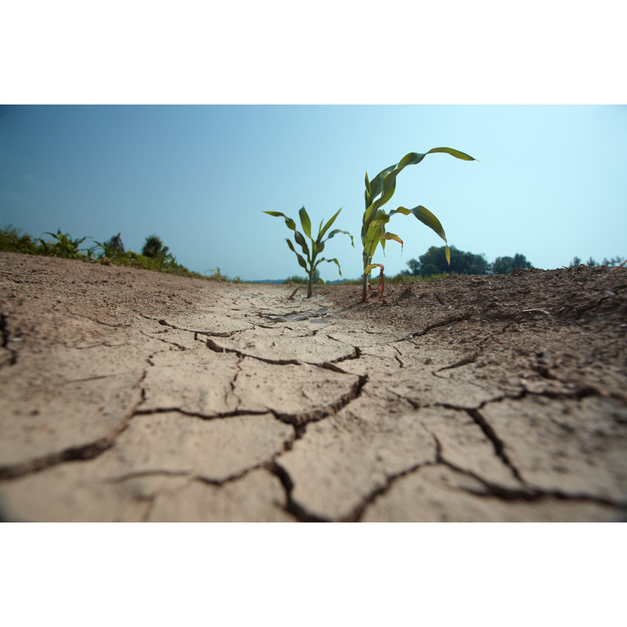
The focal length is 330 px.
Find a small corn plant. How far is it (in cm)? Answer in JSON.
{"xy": [382, 218], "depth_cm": 95.0}
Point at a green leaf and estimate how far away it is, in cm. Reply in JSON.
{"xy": [429, 222], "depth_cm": 85.5}
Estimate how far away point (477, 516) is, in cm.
34.6
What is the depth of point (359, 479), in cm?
37.6
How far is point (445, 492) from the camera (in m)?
0.362
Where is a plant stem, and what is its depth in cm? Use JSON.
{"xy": [365, 279], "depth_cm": 107.8}
